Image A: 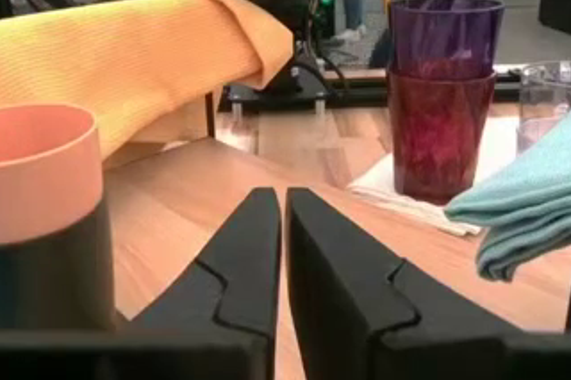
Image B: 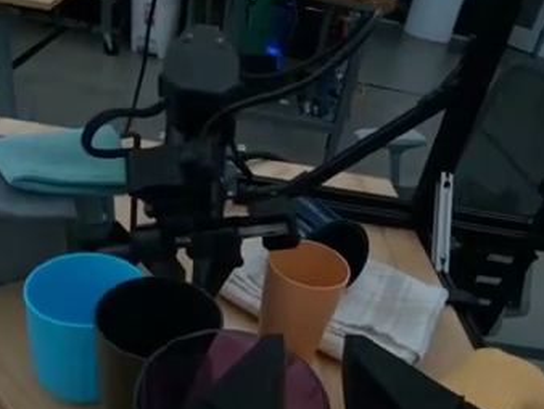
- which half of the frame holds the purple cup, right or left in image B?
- left
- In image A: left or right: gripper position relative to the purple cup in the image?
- left
